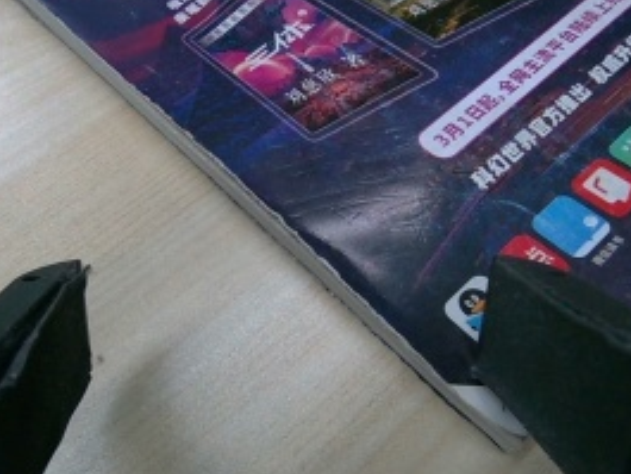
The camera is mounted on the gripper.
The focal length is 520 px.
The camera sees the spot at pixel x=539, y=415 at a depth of 80 mm.
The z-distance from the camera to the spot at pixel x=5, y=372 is 62 mm.
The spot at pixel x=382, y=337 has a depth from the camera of 113 mm.
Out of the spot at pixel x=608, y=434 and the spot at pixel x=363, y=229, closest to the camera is the spot at pixel x=608, y=434.
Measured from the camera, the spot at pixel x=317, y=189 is 126 mm away.
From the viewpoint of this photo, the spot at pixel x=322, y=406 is 107 mm away.
